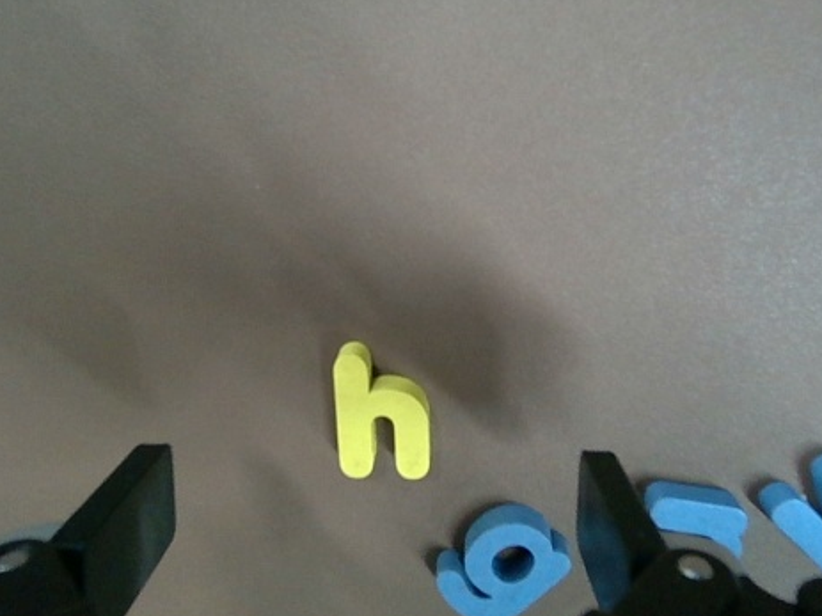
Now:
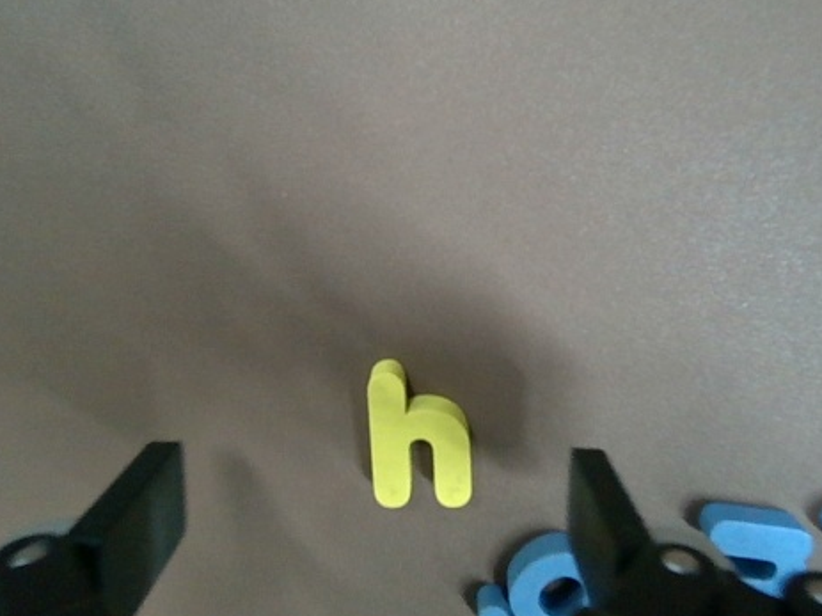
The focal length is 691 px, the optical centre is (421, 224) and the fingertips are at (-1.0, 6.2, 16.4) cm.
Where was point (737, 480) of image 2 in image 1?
[681, 460]
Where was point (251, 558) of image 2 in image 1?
[226, 523]
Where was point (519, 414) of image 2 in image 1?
[477, 396]
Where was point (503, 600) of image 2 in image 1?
[459, 565]
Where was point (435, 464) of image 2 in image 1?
[396, 439]
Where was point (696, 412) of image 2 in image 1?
[643, 397]
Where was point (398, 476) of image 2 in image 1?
[362, 450]
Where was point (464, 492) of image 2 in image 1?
[423, 465]
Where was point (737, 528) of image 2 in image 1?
[678, 505]
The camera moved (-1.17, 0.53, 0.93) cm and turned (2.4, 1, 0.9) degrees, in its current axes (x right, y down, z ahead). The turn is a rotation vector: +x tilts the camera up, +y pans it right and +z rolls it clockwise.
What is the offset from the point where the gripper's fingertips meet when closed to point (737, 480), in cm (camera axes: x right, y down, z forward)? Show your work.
In image 1: (681, 460)
Lens distortion: small
Corrected for the turn = (681, 460) rotated by (-2.4, -1, -0.9) degrees = (675, 487)
Disparity in x = 675 - 737 = -62 px
Pixels from centre = 675 - 421 = 254 px
Depth = (focal length * move right - pixels from centre * move ahead) / disparity = (691 * (-1.17) - 254 * 0.93) / (-62) = (-808.47 - 236.22) / (-62) = -1044.69 / (-62) = 16.8 cm
Right of the camera = (x - centre x) * depth / focal length = (737 - 421) * 16.8 / 691 = 7.7 cm
Down from the camera = (y - centre y) * depth / focal length = (480 - 224) * 16.8 / 691 = 6.2 cm
Offset = (right, down, depth) - fingertips = (7.7, 6.2, 16.8) - (-1.0, 6.2, 16.4) = (8.7, 0.0, 0.4) cm
Between the fingers? no
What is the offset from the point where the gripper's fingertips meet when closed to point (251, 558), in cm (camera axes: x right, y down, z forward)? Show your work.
In image 1: (226, 523)
Lens distortion: small
Corrected for the turn = (226, 523) rotated by (-2.4, -1, -0.9) degrees = (214, 563)
Disparity in x = 214 - 251 = -37 px
Pixels from centre = 214 - 421 = -207 px
Depth = (focal length * move right - pixels from centre * move ahead) / disparity = (691 * (-1.17) - (-207) * 0.93) / (-37) = (-808.47 - (-192.51)) / (-37) = -615.96 / (-37) = 16.6 cm
Right of the camera = (x - centre x) * depth / focal length = (251 - 421) * 16.6 / 691 = -4.1 cm
Down from the camera = (y - centre y) * depth / focal length = (558 - 224) * 16.6 / 691 = 8.0 cm
Offset = (right, down, depth) - fingertips = (-4.1, 8.0, 16.6) - (-1.0, 6.2, 16.4) = (-3.1, 1.8, 0.2) cm
Between the fingers? no
